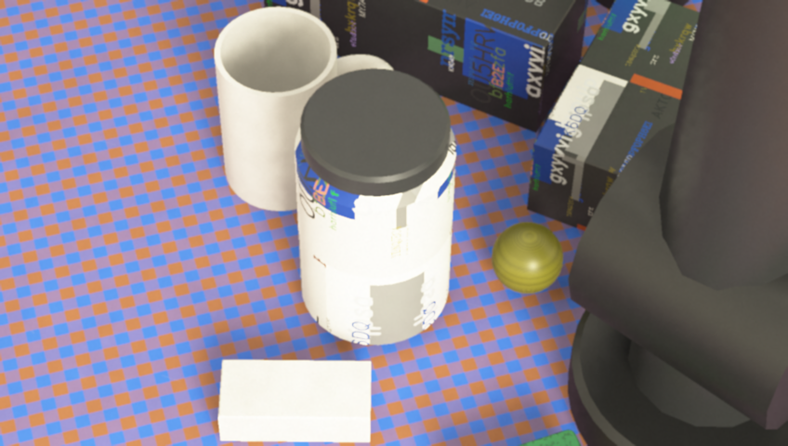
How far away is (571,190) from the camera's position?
1.086m

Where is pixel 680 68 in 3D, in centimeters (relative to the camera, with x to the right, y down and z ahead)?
(16.4, -8.8, 110.5)

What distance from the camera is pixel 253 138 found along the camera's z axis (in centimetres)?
106.8

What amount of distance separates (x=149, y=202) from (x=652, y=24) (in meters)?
0.310

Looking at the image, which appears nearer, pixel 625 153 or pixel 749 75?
pixel 749 75

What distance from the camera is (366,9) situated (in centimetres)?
114.3

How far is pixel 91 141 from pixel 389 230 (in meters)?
0.254

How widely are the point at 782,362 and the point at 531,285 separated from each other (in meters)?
0.203

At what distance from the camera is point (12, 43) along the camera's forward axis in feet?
3.917

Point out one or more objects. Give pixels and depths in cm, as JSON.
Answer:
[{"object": "box", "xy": [295, 400], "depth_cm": 100.8}, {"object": "ball", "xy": [527, 257], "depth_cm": 105.2}]

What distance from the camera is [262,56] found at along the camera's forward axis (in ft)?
3.617

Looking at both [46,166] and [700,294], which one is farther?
[46,166]

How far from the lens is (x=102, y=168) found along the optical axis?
3.718ft

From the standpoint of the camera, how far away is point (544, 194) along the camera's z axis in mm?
1099

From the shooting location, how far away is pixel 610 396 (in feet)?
3.277

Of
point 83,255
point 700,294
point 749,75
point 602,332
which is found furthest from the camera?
point 83,255

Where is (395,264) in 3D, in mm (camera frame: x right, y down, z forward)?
(1, 21, 996)

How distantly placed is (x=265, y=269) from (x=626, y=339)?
210 millimetres
